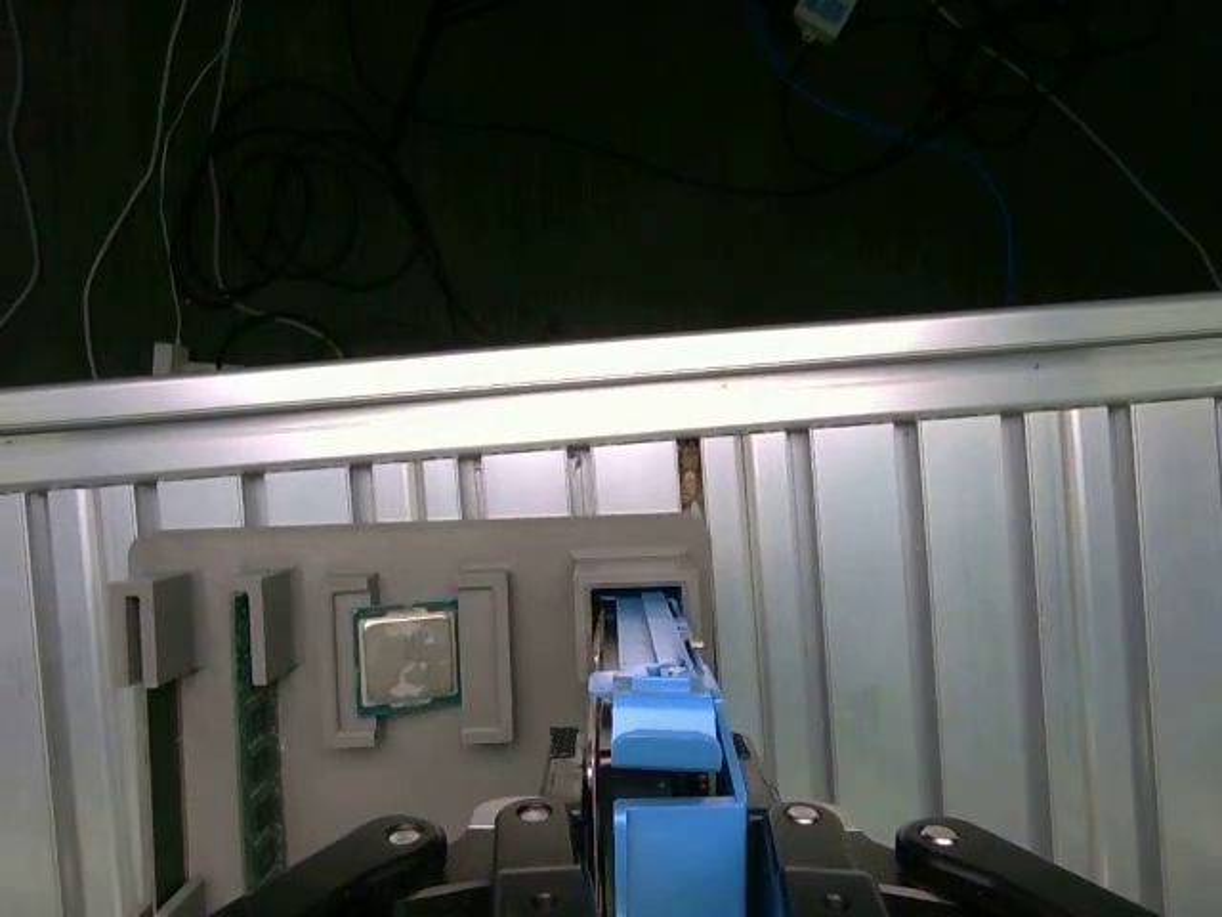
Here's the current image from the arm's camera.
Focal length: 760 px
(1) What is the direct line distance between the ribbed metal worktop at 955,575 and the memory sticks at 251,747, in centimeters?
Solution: It's about 25.4 cm.
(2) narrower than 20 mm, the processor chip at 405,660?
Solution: Nope.
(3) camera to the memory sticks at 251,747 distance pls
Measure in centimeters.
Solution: Approximately 24.9 cm.
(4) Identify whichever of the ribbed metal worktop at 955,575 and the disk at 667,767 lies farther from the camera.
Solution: the ribbed metal worktop
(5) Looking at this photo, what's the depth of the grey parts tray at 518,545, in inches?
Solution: It's roughly 10.5 in from the lens.
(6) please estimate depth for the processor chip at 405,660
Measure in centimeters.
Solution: 25.5 cm or so.
